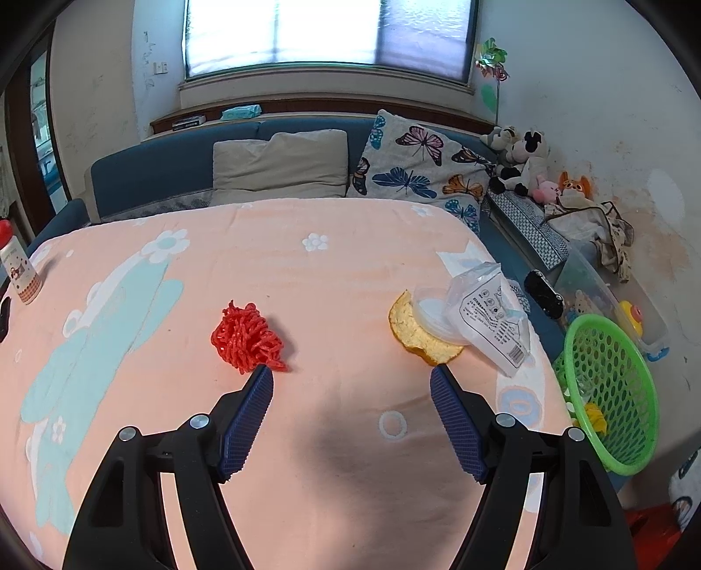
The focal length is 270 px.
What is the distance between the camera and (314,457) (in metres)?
0.191

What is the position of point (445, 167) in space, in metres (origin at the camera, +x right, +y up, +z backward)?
(0.403, 0.550, -0.988)

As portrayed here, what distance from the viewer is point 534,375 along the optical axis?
25.3 centimetres

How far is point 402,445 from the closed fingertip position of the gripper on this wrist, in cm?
12.4

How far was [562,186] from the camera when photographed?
2.585ft

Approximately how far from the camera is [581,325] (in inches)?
11.39

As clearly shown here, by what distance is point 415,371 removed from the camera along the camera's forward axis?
0.836 ft

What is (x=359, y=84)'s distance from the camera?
1351mm

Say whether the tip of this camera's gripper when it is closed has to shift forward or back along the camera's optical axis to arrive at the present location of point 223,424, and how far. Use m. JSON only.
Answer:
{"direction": "back", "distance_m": 0.058}

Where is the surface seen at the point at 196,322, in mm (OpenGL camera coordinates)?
(-177, -27, -274)

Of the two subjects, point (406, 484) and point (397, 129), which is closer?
point (406, 484)

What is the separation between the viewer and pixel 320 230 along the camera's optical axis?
1.344 ft

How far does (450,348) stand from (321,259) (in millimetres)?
204

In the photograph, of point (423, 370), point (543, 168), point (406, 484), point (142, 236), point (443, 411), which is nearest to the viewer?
point (443, 411)

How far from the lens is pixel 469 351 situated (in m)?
0.274

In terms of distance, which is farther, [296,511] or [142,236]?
[142,236]

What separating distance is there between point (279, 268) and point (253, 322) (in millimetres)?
136

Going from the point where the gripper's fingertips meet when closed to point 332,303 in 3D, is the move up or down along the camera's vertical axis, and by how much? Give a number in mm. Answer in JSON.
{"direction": "up", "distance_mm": 29}

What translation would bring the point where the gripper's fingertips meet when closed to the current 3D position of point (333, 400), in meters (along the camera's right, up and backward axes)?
(-0.014, -0.056, -0.098)

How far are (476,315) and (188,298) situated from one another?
331mm

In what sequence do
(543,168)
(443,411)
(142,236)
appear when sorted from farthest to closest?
1. (543,168)
2. (142,236)
3. (443,411)

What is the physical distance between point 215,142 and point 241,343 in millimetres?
1144

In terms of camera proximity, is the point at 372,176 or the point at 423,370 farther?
the point at 372,176

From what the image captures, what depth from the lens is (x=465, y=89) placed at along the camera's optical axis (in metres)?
1.350

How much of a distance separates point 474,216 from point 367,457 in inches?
42.11

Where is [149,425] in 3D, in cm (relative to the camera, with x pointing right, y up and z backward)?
(-19.2, -12.2, -18.4)

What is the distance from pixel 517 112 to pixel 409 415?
1.581 m
